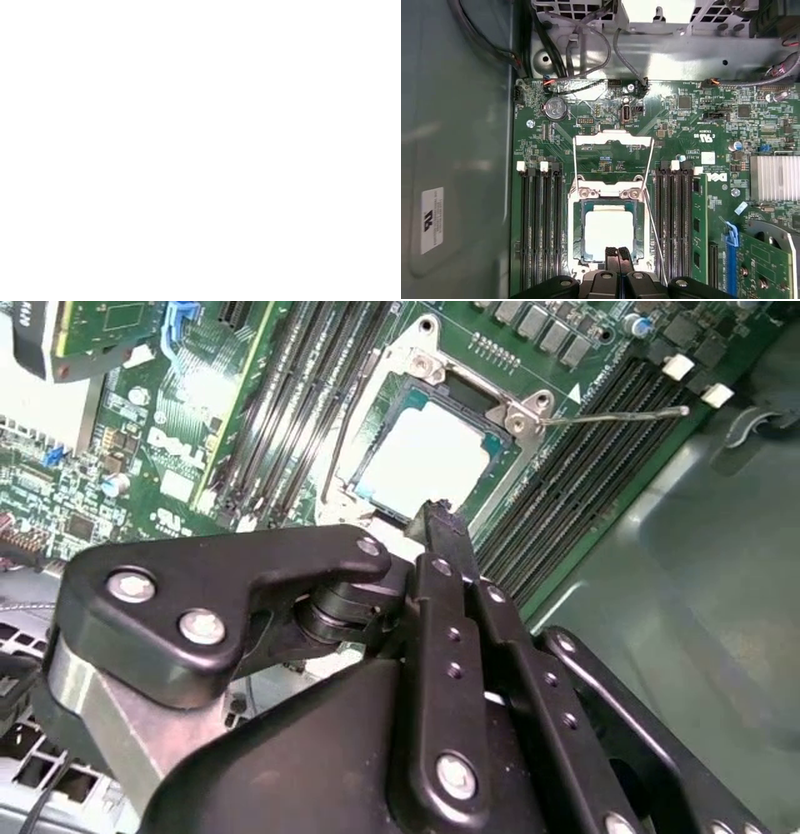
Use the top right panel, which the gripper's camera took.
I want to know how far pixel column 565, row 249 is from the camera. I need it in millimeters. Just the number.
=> 227
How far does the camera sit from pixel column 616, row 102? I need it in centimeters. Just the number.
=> 23.5
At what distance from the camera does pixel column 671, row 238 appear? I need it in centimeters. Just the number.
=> 22.8
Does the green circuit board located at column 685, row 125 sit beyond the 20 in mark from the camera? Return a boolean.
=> False
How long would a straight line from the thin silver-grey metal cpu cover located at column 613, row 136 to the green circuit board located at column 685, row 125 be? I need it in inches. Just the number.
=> 2.7
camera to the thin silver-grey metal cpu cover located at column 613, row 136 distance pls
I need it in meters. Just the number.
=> 0.231
